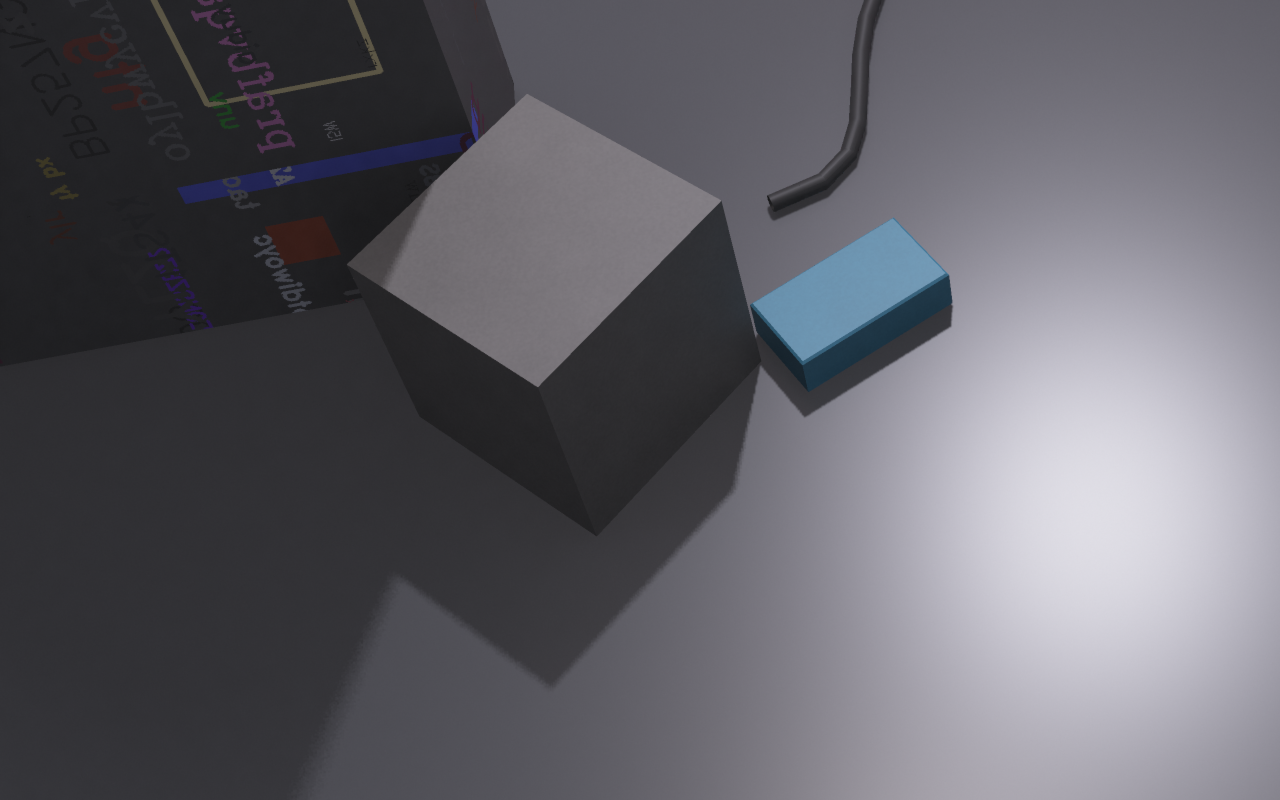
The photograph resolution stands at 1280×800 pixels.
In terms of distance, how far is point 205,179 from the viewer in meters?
0.434

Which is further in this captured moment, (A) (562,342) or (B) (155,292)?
(B) (155,292)

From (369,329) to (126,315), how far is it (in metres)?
0.052

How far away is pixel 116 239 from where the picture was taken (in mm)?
447

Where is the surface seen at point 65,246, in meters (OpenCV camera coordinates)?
(-0.117, -0.031, 0.447)

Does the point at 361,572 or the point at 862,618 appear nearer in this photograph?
the point at 862,618

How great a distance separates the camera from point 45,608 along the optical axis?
43.8cm

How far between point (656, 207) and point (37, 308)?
0.475 feet

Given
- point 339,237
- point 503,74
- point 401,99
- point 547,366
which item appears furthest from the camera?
point 503,74

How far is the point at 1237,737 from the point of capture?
1.228 ft

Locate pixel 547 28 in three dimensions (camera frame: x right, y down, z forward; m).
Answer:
(-0.021, -0.086, 0.506)

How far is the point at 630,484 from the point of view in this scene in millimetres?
423

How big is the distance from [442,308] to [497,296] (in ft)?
0.034

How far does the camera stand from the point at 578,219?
0.404 m

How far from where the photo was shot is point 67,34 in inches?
15.77

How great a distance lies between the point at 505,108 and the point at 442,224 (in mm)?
75

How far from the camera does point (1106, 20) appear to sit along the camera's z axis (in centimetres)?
47.5
